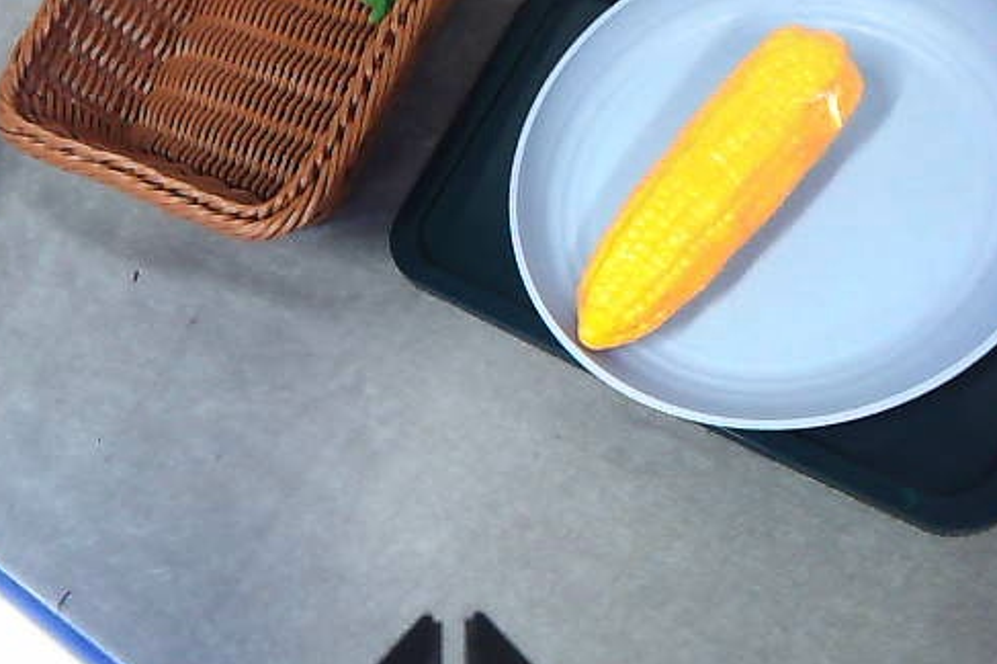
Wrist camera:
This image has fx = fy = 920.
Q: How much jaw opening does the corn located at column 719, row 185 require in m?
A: 0.042 m.
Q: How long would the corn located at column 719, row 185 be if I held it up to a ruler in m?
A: 0.139 m.
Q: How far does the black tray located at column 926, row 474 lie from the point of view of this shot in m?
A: 0.321 m.
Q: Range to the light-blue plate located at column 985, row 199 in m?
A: 0.335 m.
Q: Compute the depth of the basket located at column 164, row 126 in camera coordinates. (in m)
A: 0.470 m.
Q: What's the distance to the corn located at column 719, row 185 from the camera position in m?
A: 0.327 m.
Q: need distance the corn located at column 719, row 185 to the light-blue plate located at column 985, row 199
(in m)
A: 0.099 m.
